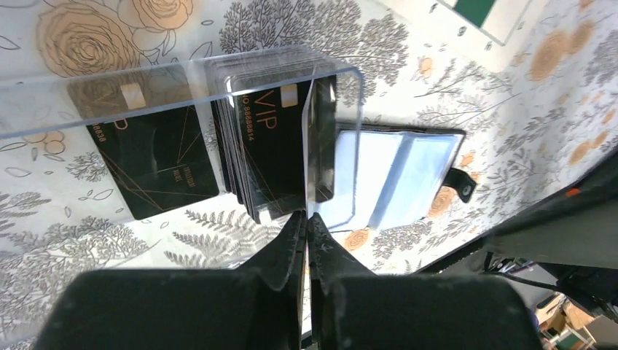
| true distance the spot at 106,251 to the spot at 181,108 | 110 millimetres. |
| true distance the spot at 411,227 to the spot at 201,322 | 342 millimetres. |
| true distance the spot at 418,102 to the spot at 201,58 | 169 millimetres. |
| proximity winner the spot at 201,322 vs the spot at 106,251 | The spot at 201,322. |
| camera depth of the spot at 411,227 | 347 millimetres. |
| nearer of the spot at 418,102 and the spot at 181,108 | The spot at 181,108. |
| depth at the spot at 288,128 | 152 millimetres. |
